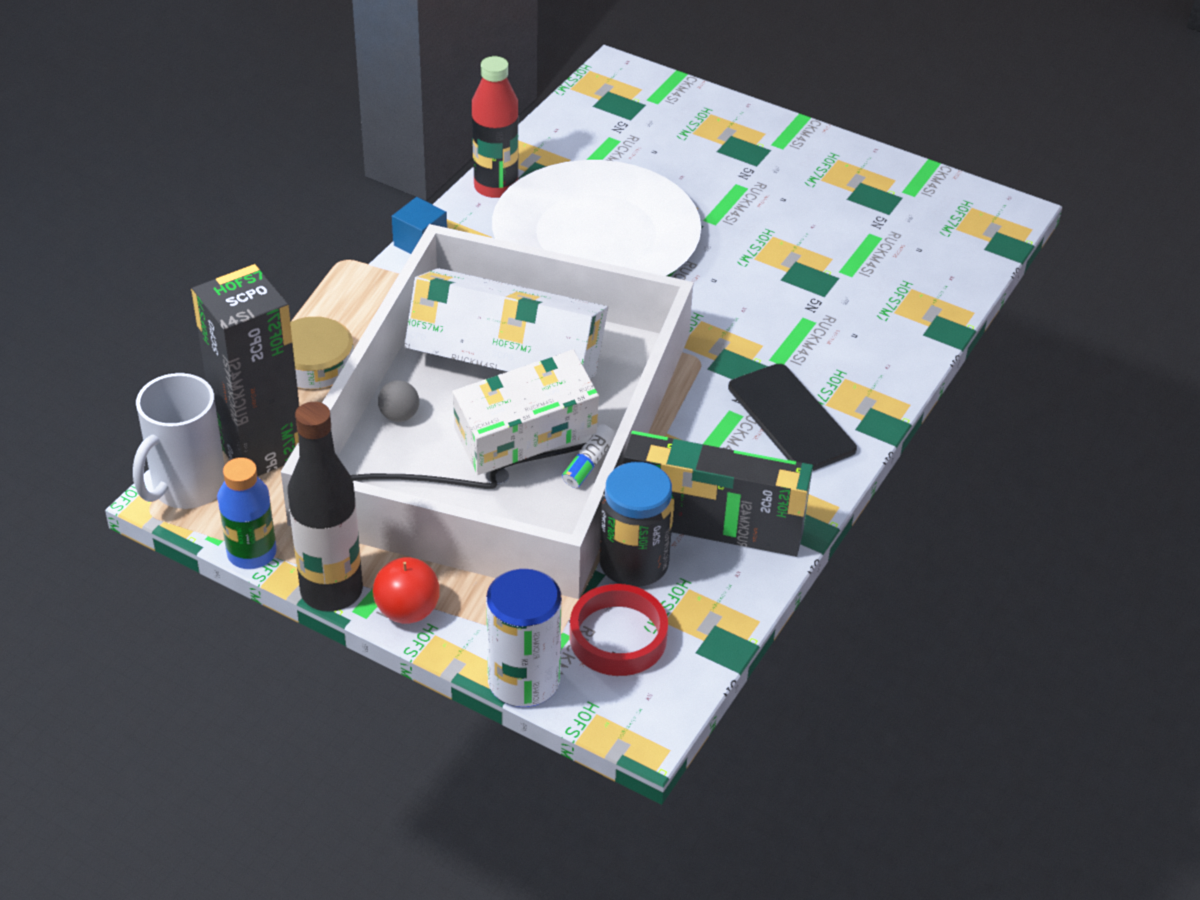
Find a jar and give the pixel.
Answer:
(636, 524)

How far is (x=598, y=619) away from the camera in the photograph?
1836 millimetres

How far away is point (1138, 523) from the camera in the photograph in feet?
9.889

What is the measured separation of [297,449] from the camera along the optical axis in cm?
187.9

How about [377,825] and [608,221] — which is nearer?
[608,221]

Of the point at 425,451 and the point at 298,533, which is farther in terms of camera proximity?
the point at 425,451

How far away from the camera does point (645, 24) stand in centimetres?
396.6

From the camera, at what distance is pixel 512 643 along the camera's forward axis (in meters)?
1.694

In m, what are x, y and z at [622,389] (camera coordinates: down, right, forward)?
(-0.064, 0.024, 2.056)

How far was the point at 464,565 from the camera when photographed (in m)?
1.870

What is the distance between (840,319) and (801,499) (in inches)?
14.64

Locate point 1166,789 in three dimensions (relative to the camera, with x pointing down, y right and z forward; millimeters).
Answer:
(465, 775, 2661)

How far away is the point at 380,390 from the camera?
2.045m

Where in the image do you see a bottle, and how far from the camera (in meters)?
(323, 516), 1.741 meters

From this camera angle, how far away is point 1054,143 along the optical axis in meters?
3.714

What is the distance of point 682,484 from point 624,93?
0.755 meters

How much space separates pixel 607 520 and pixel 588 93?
0.812 metres

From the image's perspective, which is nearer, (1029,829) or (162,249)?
(1029,829)

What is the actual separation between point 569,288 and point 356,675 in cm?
87.2
